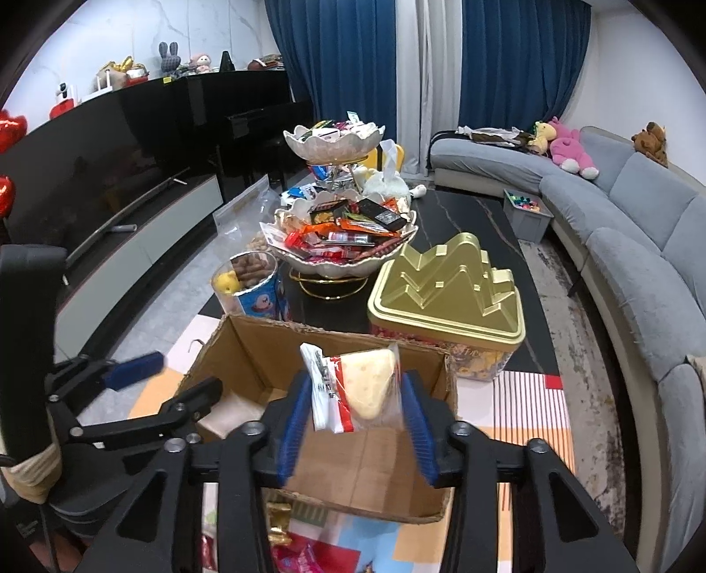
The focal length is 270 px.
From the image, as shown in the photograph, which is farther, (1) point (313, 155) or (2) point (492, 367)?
(1) point (313, 155)

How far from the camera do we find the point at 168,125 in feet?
3.691

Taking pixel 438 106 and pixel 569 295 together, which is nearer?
pixel 569 295

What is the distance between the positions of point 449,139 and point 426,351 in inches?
75.17

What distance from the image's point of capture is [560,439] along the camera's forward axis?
27.7cm

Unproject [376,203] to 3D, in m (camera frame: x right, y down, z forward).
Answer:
(0.038, -0.203, 0.526)

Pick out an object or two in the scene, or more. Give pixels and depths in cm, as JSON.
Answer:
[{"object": "open cardboard box", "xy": [336, 467], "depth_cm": 28.0}, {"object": "cheese-wedge snack packet", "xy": [353, 388], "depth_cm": 11.5}]

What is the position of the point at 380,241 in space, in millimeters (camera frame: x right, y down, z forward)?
(38, -102, 437)

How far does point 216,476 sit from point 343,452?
0.873 feet

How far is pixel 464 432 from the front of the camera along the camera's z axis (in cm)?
7.2

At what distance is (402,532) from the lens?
0.734 feet

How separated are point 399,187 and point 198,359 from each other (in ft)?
2.093

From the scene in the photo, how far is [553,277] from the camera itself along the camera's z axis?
1.149 m

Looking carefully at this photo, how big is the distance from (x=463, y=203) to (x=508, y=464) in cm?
89.3

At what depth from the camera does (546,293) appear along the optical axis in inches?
41.86

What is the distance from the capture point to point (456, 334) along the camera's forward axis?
307mm

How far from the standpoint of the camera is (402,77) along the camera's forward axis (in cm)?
169.4

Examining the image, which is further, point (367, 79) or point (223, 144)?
point (367, 79)
